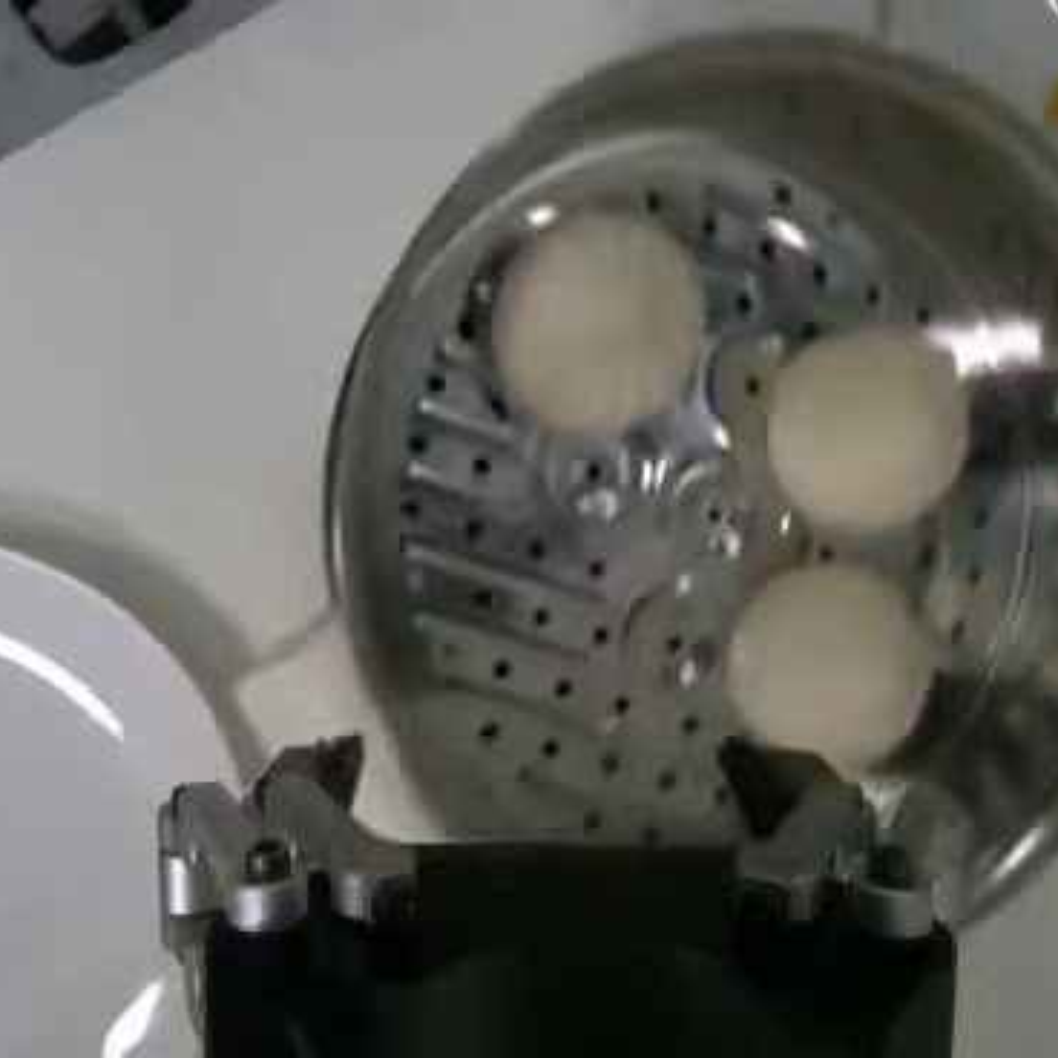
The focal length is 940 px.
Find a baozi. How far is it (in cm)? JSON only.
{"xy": [823, 659], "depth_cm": 34.7}
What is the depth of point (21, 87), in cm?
89.0
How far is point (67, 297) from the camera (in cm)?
44.8
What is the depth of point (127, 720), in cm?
44.8
